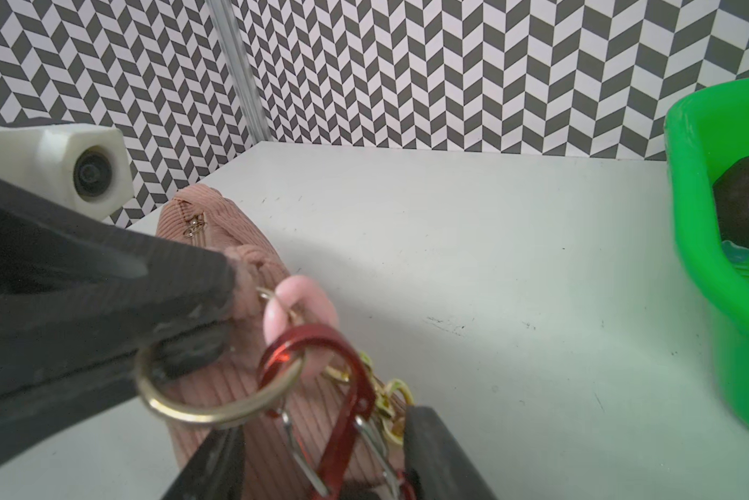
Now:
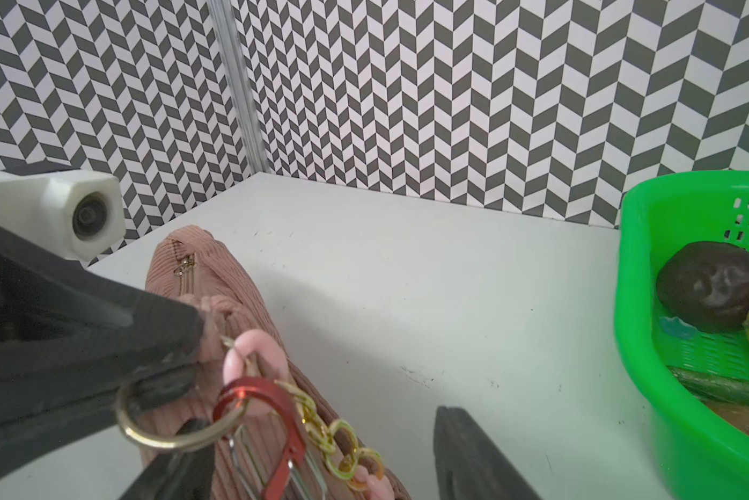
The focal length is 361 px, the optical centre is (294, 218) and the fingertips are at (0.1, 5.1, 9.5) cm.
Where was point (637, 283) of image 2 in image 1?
[698, 194]
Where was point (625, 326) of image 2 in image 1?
[690, 239]
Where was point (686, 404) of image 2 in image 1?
out of view
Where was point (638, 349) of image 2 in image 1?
[709, 260]
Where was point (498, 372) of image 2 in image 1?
[534, 315]
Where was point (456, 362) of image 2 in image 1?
[487, 307]
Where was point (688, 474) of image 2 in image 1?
out of view
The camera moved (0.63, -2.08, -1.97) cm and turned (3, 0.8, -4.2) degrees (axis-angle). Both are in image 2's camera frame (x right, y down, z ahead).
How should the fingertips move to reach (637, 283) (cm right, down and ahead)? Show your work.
Match in image 1: (698, 194)
Lens distortion: small
Without the rotation = (698, 194) rotated by (-3, -0.8, 4.2) degrees = (687, 242)
Parallax in x = 687 - 637 = 50 px
Pixels from centre = 687 - 294 = 393 px
Depth = (focal length * move right - pixels from centre * move ahead) / parallax = (361 * 0.63 - 393 * (-1.97)) / 50 = (227.43 - (-774.21)) / 50 = 1001.64 / 50 = 20.0 cm
Right of the camera ≈ 19.0 cm
Down from the camera ≈ 3.3 cm
Offset = (right, down, depth) - fingertips = (19.0, 3.3, 20.0) - (0.1, 5.1, 9.5) = (18.9, -1.8, 10.5) cm
Between the fingers? no
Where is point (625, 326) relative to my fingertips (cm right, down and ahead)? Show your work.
Match in image 1: (690, 239)
Lens distortion: small
Without the rotation = (690, 239) rotated by (-3, -0.8, 4.2) degrees = (678, 286)
Parallax in x = 678 - 625 = 53 px
Pixels from centre = 678 - 294 = 384 px
Depth = (focal length * move right - pixels from centre * move ahead) / parallax = (361 * 0.63 - 384 * (-1.97)) / 53 = (227.43 - (-756.48)) / 53 = 983.91 / 53 = 18.6 cm
Right of the camera ≈ 17.1 cm
Down from the camera ≈ 5.1 cm
Offset = (right, down, depth) - fingertips = (17.1, 5.1, 18.6) - (0.1, 5.1, 9.5) = (17.0, 0.0, 9.1) cm
Between the fingers? no
